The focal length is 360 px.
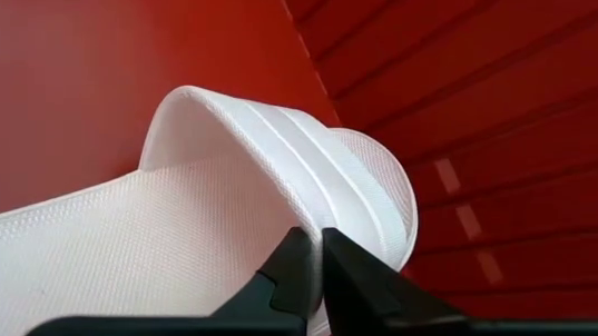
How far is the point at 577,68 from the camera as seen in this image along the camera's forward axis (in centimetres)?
17.7

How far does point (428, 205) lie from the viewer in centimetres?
24.4

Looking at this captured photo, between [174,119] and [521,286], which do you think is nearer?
[174,119]

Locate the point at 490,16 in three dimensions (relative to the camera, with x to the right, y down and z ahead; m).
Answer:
(0.099, -0.079, 0.194)

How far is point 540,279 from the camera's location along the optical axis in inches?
8.32

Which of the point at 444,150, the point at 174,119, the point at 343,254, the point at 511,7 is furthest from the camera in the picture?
the point at 444,150

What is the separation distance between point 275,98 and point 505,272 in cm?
17.9

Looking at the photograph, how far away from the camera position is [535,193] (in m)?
0.202

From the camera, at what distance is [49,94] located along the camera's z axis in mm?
152

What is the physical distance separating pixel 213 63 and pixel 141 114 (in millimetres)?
60

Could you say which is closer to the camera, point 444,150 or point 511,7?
point 511,7

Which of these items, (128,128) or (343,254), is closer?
(343,254)

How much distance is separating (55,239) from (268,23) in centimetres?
19.6

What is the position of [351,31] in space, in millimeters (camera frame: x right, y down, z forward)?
(35, -91, 247)

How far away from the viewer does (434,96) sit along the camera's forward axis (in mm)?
223

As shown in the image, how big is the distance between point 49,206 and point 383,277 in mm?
136

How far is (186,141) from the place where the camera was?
0.509ft

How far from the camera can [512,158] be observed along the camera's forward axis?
0.671 ft

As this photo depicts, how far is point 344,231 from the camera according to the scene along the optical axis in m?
0.115

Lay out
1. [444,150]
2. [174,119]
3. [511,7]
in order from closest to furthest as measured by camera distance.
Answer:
[174,119] < [511,7] < [444,150]

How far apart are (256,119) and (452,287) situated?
7.55 inches

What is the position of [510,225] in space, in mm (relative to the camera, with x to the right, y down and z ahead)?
(123, 34, 215)

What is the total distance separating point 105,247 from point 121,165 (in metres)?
0.039
